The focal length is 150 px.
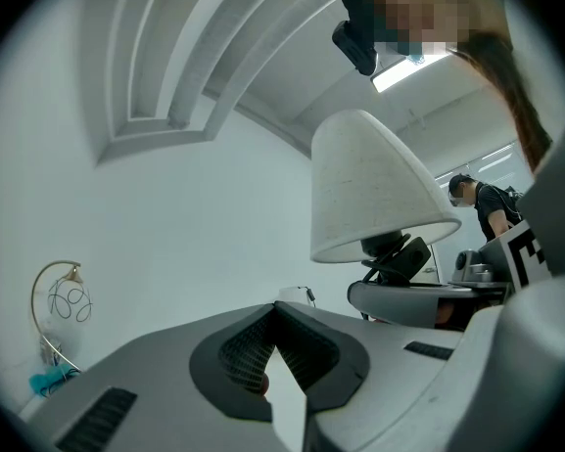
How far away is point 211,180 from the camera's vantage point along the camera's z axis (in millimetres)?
776

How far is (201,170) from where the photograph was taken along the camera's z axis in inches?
29.49

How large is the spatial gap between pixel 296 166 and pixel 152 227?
52.08 inches

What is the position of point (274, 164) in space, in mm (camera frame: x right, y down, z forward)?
(-66, -528, 1219)

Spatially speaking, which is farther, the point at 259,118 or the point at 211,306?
the point at 259,118

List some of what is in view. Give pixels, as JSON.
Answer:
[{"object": "lamp", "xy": [366, 189]}]

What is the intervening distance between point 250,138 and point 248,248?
93.7 centimetres

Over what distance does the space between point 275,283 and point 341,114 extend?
2.747 feet

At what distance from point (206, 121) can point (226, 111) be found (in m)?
0.288

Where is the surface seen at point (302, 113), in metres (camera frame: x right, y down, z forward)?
(0.334, -1.892, 2.124)

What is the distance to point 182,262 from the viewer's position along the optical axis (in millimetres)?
552

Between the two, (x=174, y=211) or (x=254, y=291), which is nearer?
(x=174, y=211)

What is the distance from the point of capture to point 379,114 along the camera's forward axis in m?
2.033

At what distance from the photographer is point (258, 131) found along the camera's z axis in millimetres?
1240

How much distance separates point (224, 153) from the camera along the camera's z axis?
35.45 inches

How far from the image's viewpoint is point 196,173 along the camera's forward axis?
722 mm

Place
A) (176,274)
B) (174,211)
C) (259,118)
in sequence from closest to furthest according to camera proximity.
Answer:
(176,274), (174,211), (259,118)

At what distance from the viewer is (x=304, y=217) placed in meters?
1.233
